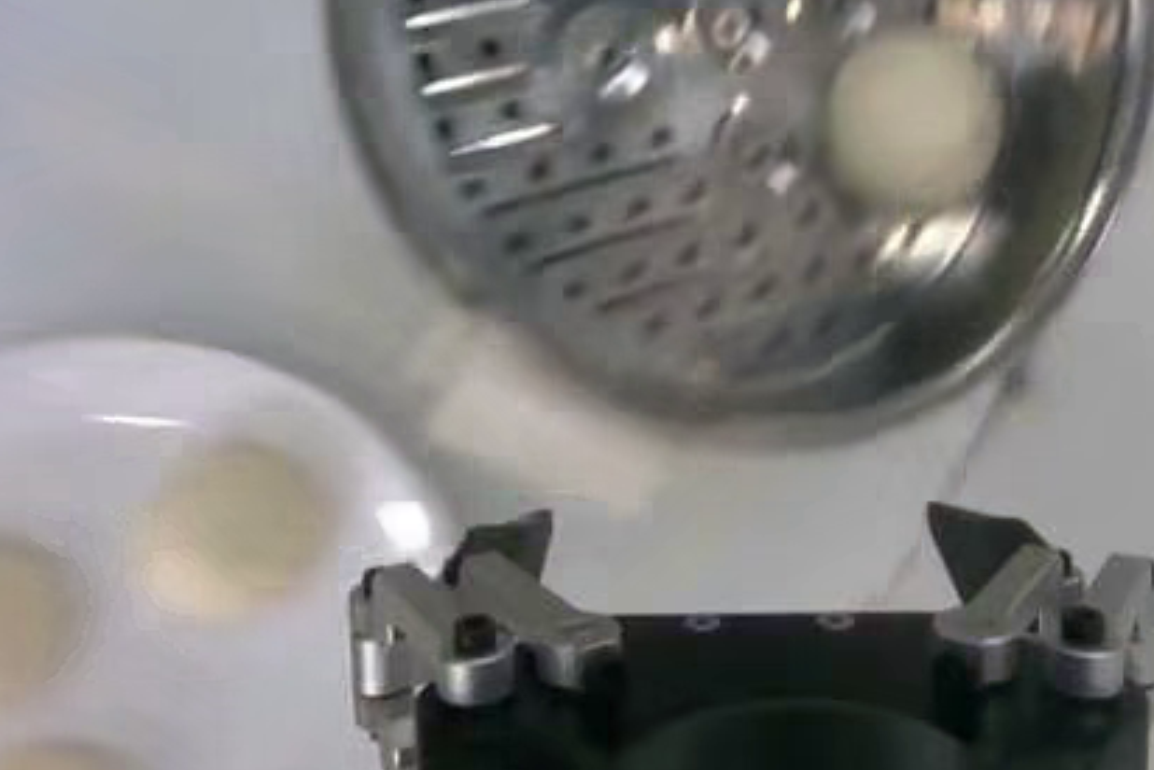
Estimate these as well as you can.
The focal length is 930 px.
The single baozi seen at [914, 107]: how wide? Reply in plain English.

Measured across, the single baozi seen at [914, 107] comes to 6.7 cm.

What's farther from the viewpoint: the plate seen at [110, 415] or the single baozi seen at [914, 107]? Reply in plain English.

Of the plate seen at [110, 415] and the single baozi seen at [914, 107], the one farther from the camera is the plate.

